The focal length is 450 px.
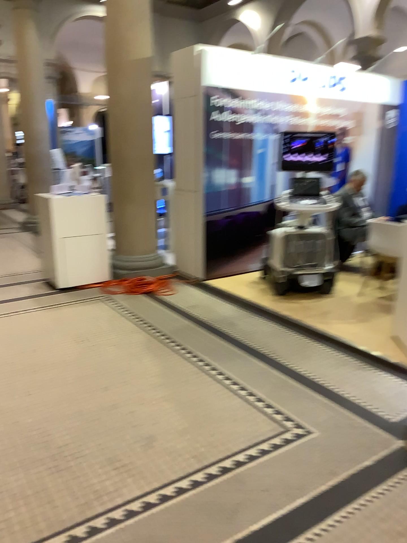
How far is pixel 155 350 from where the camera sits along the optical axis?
3.39m

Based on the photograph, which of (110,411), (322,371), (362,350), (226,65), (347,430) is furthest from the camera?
(226,65)

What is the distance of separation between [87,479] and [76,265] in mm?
3158

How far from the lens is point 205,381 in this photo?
290 centimetres

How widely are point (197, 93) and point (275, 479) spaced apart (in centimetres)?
379

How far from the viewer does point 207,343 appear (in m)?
3.49

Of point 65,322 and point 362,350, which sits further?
point 65,322

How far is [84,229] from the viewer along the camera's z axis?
4895 millimetres

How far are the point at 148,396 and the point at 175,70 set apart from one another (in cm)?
348

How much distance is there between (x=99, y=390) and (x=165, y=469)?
0.85 meters

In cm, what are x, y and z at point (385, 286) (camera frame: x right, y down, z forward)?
(191, 22, 469)

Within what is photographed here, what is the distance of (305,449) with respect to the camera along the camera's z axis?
2.23 metres

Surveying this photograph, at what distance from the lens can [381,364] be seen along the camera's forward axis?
3.13 m

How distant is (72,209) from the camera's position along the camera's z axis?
4.78m

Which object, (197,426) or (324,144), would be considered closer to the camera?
(197,426)

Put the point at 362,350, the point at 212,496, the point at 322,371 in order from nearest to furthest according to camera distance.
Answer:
1. the point at 212,496
2. the point at 322,371
3. the point at 362,350

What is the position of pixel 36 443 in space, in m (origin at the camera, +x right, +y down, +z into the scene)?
(-0.85, 0.90, 2.29)

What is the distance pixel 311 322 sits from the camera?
3.88 metres

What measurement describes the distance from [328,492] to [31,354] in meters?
2.26

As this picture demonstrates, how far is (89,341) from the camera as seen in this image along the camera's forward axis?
3529mm

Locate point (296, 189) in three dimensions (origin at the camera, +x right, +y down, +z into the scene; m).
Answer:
(0.93, -0.76, 4.47)

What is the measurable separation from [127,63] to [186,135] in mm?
1041

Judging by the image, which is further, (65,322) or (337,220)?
(337,220)
